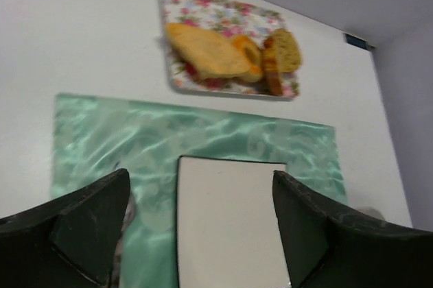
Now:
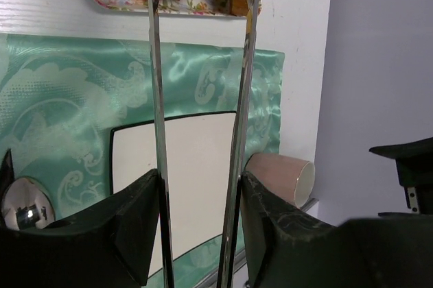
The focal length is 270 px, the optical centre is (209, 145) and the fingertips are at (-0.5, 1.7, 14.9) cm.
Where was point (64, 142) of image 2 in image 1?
[149, 162]
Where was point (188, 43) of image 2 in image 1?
[239, 112]
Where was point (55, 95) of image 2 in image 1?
[148, 134]
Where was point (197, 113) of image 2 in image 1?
[251, 160]
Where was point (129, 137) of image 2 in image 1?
[193, 165]
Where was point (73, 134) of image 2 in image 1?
[155, 159]
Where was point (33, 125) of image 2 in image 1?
[133, 149]
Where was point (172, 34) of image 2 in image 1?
[226, 106]
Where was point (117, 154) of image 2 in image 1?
[183, 175]
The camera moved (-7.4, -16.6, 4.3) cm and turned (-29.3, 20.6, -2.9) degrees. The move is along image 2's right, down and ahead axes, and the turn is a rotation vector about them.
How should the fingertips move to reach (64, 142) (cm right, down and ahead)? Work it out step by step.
In image 1: (149, 162)
Lens distortion: small
With the camera's turn undone = (149, 162) rotated by (29.3, -20.6, 2.9) degrees = (18, -5)
Disparity in y = -5 - 142 = -147 px
Pixels from centre = -5 - 145 = -150 px
Depth = (focal length * move down - pixels from centre * move ahead) / disparity = (270 * (-16.6) - (-150) * 4.3) / (-147) = (-4482 - (-645)) / (-147) = -3837 / (-147) = 26.1 cm
Right of the camera ≈ -14.2 cm
Down from the camera ≈ -0.4 cm
Offset = (right, down, depth) - fingertips = (-14.2, -0.4, 26.1) - (-0.5, 1.7, 14.9) = (-13.7, -2.1, 11.2) cm
Between the fingers? no
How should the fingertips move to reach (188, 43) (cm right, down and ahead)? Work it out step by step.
In image 1: (239, 112)
Lens distortion: small
With the camera's turn undone = (239, 112) rotated by (29.3, -20.6, 2.9) degrees = (140, -59)
Disparity in y = -59 - 43 = -102 px
Pixels from centre = -59 - 145 = -204 px
Depth = (focal length * move down - pixels from centre * move ahead) / disparity = (270 * (-16.6) - (-204) * 4.3) / (-102) = (-4482 - (-877.2)) / (-102) = -3604.8 / (-102) = 35.3 cm
Right of the camera ≈ -2.8 cm
Down from the camera ≈ -13.5 cm
Offset = (right, down, depth) - fingertips = (-2.8, -13.5, 35.3) - (-0.5, 1.7, 14.9) = (-2.3, -15.2, 20.4) cm
Between the fingers? no
